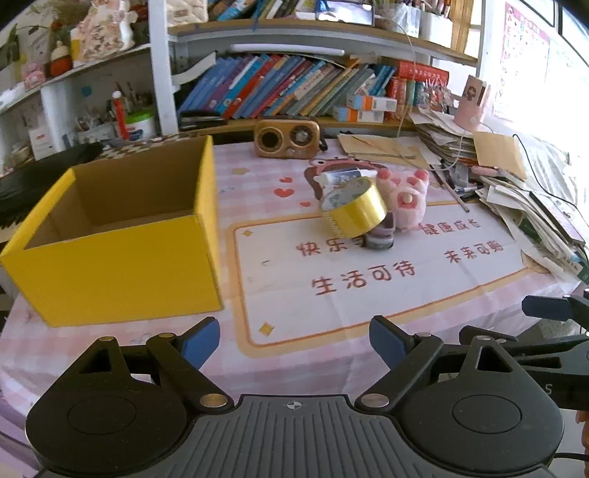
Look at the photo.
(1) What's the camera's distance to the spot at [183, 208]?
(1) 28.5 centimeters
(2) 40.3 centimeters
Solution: (2)
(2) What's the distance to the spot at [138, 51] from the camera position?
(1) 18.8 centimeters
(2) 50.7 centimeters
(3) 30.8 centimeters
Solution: (2)
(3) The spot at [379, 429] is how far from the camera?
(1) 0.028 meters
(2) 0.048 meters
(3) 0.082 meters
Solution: (2)
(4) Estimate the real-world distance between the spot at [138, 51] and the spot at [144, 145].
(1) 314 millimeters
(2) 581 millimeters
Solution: (1)
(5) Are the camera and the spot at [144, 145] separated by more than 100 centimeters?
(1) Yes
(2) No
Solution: (2)
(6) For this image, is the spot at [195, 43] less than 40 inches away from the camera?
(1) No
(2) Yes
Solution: (2)
